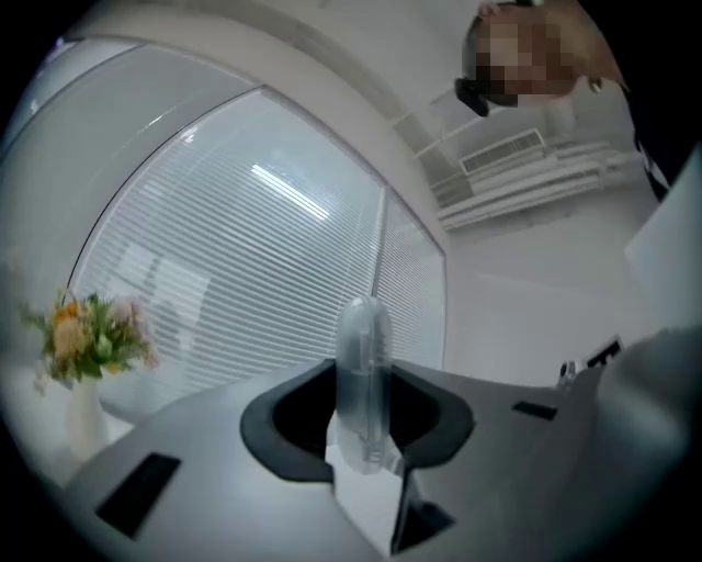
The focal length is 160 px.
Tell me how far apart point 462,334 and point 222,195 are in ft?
7.170

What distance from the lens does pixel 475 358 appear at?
1397 mm

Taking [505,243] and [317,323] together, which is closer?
[317,323]

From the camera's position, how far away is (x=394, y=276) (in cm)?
98.6

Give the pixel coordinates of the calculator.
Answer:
[362,379]

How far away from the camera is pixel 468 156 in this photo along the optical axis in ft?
3.916

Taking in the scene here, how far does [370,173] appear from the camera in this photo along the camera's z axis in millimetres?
1001

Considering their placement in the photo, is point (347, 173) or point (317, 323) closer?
point (317, 323)

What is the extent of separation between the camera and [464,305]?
66.84 inches

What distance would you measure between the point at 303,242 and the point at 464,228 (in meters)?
2.348

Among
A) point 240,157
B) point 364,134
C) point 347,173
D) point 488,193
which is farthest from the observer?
point 488,193

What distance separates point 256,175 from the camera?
0.508 meters

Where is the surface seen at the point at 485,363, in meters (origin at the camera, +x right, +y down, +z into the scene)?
(1.340, 0.835, 1.309)

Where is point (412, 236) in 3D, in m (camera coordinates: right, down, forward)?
(0.478, -0.358, 1.250)

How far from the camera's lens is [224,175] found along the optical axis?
0.429 m

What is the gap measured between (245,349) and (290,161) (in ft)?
2.486

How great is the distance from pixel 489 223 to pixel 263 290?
2.616m

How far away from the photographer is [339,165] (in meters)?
0.817
